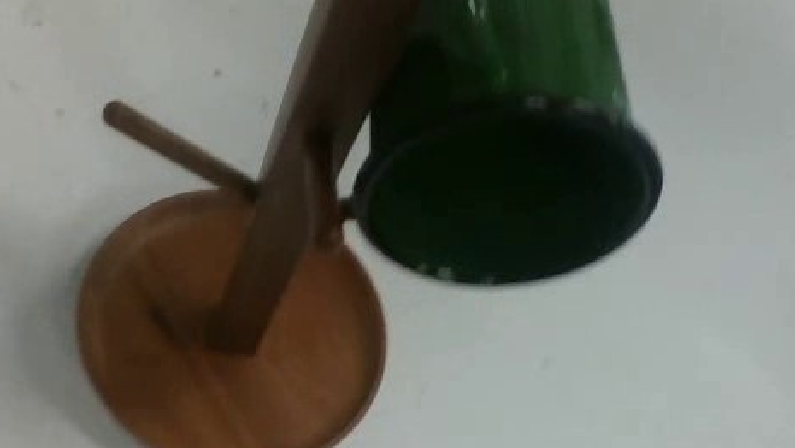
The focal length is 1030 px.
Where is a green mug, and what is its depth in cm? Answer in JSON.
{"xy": [508, 171], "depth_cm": 34.8}
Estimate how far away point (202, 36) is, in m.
0.579
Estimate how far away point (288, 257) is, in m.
0.405
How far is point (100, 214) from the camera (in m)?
0.524
